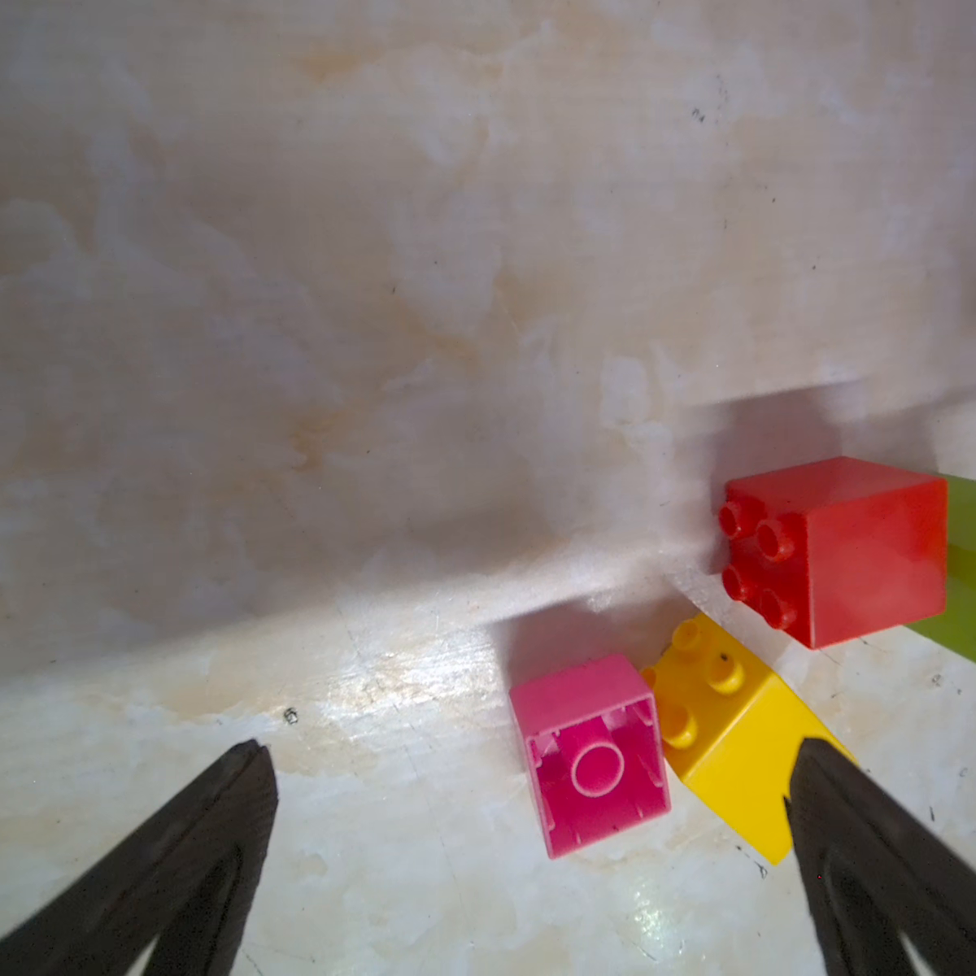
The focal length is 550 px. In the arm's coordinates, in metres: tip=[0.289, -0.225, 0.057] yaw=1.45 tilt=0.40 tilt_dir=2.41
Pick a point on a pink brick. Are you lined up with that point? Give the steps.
Pink brick: at (585, 713)
Where the gripper would land: (479, 649)
Error right in the picture: about 0.021 m
Error up in the picture: about -0.007 m
Picture right, in the arm's axes = (cos(yaw), sin(yaw)) = (cos(1.45), sin(1.45)) = (0.121, 0.993)
Picture up, in the arm's axes = (-sin(yaw), cos(yaw)) = (-0.993, 0.121)
Move = error right * picture right + error up * picture up = 0.021 * (0.121, 0.993) + (-0.007) * (-0.993, 0.121) = (0.009, 0.020) m
New position = tip + move = (0.289, -0.225) + (0.009, 0.020) = (0.298, -0.205) m
Length of the move = sqrt(0.009^2 + 0.020^2) = 0.022 m
Lined up (within 0.02 m)? 0.022 >= 0.02, so no
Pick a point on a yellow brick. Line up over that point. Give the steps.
Yellow brick: at (737, 723)
Where the gripper would land: (479, 649)
Error right in the picture: about 0.054 m
Error up in the picture: about -0.009 m
Picture right, in the arm's axes = (cos(yaw), sin(yaw)) = (cos(1.45), sin(1.45)) = (0.121, 0.993)
Picture up, in the arm's axes = (-sin(yaw), cos(yaw)) = (-0.993, 0.121)
Move = error right * picture right + error up * picture up = 0.054 * (0.121, 0.993) + (-0.009) * (-0.993, 0.121) = (0.015, 0.053) m
New position = tip + move = (0.289, -0.225) + (0.015, 0.053) = (0.304, -0.172) m
Length of the move = sqrt(0.015^2 + 0.053^2) = 0.055 m
Already lined up (within 0.02 m)? 0.055 >= 0.02, so no
